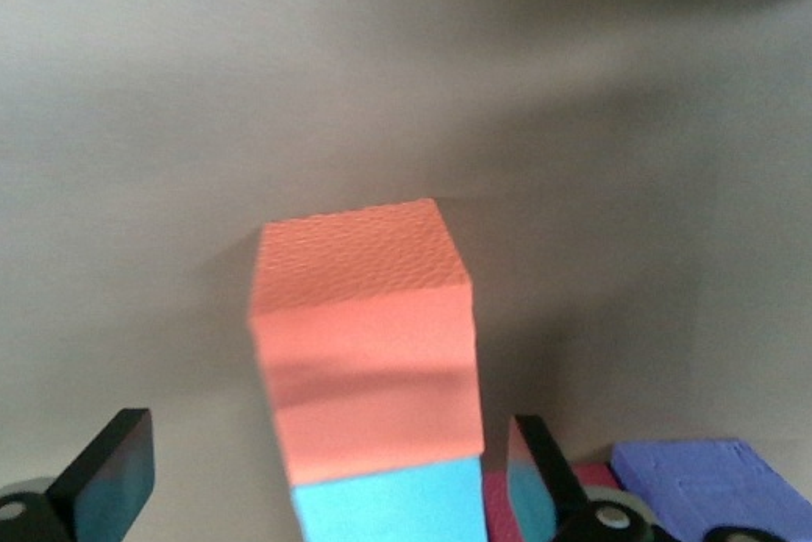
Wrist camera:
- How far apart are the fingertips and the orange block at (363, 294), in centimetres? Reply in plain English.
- The orange block at (363, 294) sits 4.5 centimetres from the gripper's fingertips.
